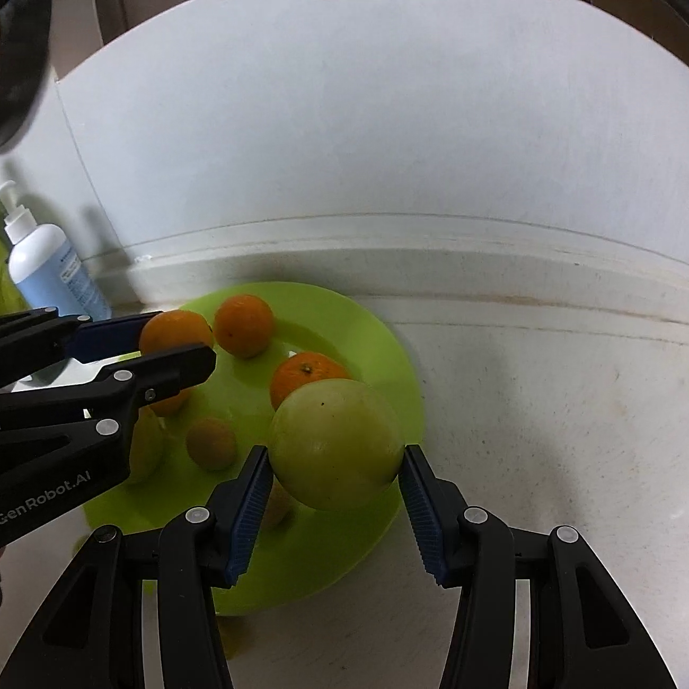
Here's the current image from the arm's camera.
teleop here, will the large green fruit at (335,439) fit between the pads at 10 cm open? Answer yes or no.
yes
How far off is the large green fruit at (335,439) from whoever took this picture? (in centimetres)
10.0 cm
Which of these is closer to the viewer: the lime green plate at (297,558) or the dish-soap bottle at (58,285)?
the lime green plate
